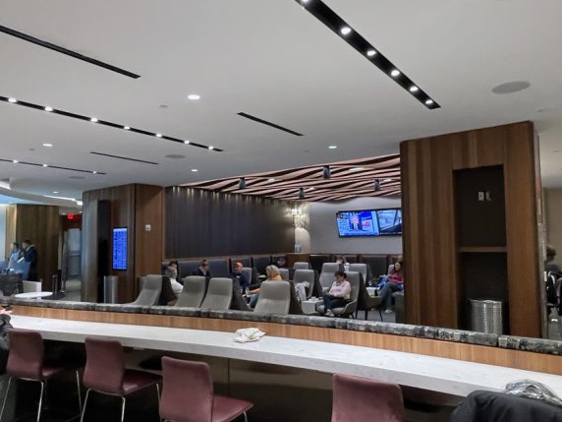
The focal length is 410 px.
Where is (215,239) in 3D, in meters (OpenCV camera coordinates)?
(-1.86, 0.82, 11.59)

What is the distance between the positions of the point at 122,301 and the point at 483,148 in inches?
315

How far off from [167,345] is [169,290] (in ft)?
12.9

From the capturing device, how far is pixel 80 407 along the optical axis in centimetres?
373

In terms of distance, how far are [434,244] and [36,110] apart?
5.07 meters

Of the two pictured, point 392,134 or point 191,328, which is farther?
point 392,134

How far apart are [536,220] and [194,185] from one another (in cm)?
810

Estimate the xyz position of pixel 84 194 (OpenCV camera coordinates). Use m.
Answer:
(-5.29, -0.44, 10.92)

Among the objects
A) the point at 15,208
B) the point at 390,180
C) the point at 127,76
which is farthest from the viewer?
the point at 15,208

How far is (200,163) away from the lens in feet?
24.6

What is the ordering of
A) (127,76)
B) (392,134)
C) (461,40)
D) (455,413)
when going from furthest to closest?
(392,134) → (127,76) → (461,40) → (455,413)

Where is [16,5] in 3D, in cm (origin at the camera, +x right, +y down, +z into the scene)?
(-158, -122, 244)

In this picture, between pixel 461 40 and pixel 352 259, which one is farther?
pixel 352 259

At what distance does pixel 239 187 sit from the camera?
11.0 metres

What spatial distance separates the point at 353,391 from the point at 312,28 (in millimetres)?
2240

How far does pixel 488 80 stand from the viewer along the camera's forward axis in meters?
3.67

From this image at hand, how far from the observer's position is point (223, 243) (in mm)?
11824

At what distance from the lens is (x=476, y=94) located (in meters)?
4.05

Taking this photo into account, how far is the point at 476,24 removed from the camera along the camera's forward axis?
2.73 m

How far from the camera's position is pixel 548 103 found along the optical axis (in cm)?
433

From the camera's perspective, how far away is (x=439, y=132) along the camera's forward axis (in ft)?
18.0

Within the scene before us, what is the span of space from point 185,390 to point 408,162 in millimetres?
4632
